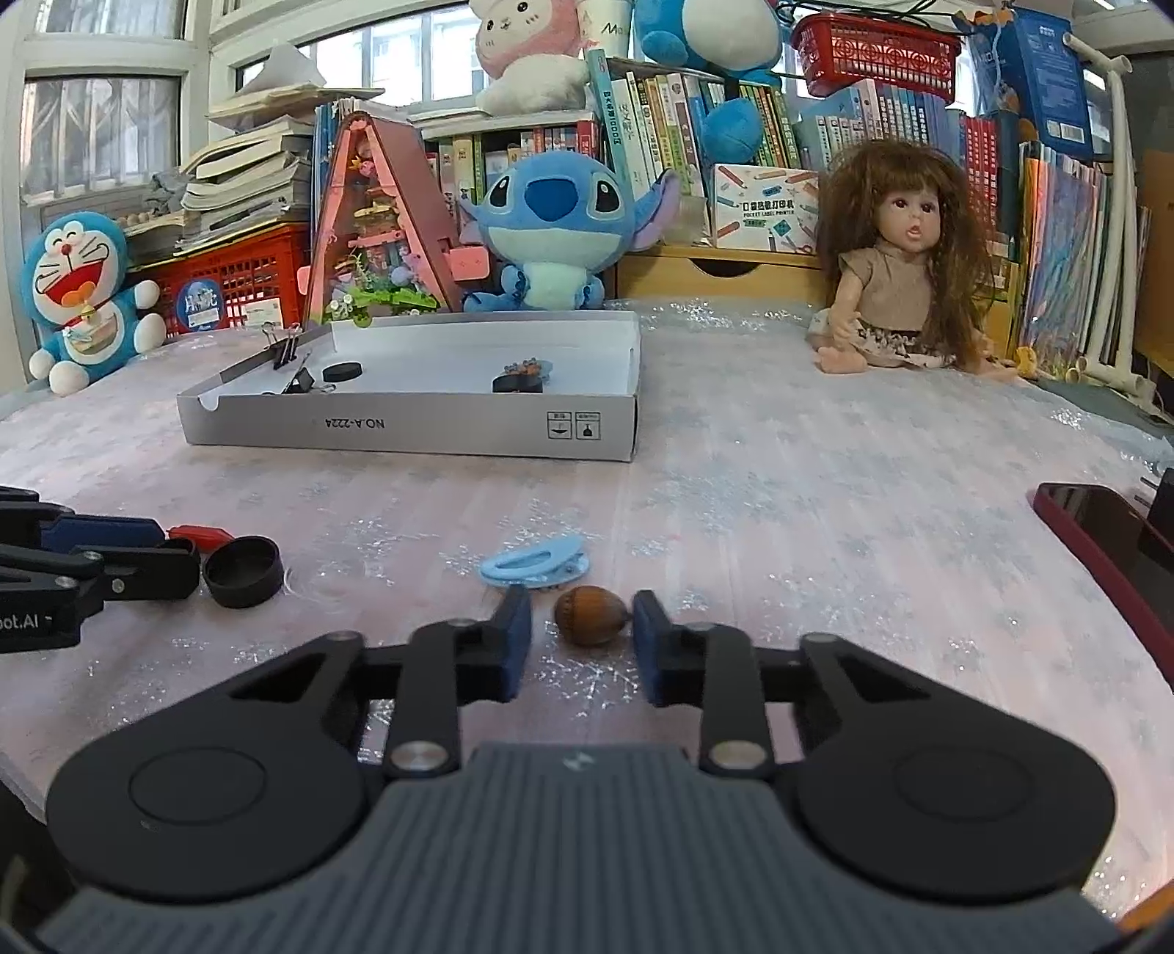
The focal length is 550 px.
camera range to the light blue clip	0.20 m
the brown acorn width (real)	0.02 m
